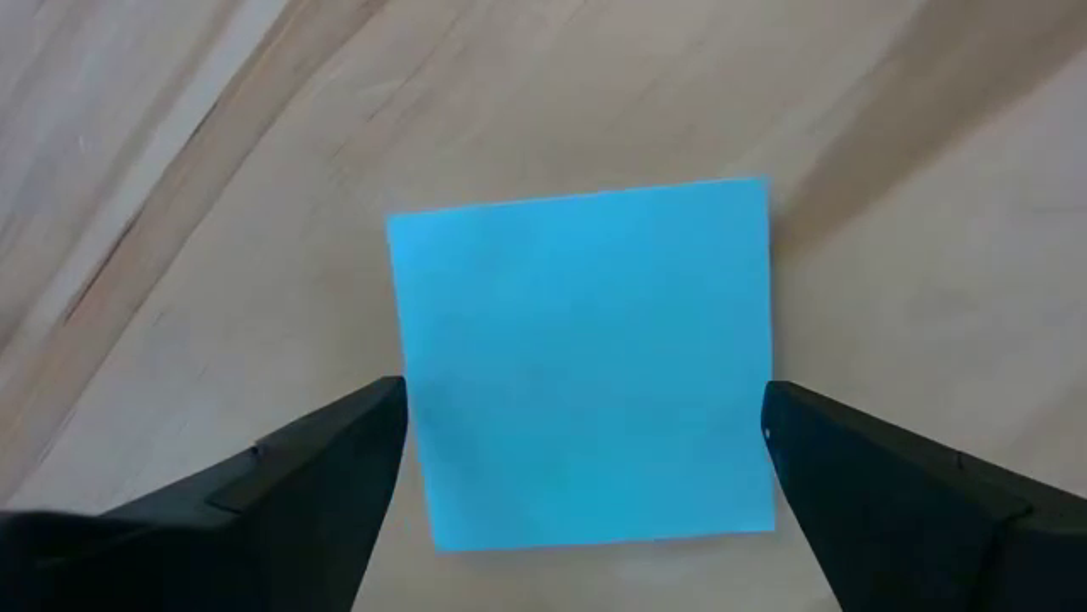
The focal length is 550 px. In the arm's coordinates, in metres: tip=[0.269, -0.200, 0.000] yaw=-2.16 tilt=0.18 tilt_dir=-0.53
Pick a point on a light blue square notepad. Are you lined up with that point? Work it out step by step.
Light blue square notepad: at (583, 361)
Where the gripper would land: (596, 397)
Error right in the picture ≈ -0.003 m
Error up in the picture ≈ 0.008 m
Picture right, in the arm's axes = (cos(yaw), sin(yaw)) = (cos(-2.16), sin(-2.16)) = (-0.556, -0.831)
Picture up, in the arm's axes = (-sin(yaw), cos(yaw)) = (0.831, -0.556)
Move = error right × picture right + error up × picture up = -0.003 × (-0.556, -0.831) + 0.008 × (0.831, -0.556) = (0.008, -0.002) m
Goal = tip + move = (0.269, -0.200) + (0.008, -0.002) = (0.277, -0.202) m
Distance to move = √(0.008² + (-0.002)²) = 0.008 m
Lined up (within 0.02 m)? 0.008 < 0.02, so yes
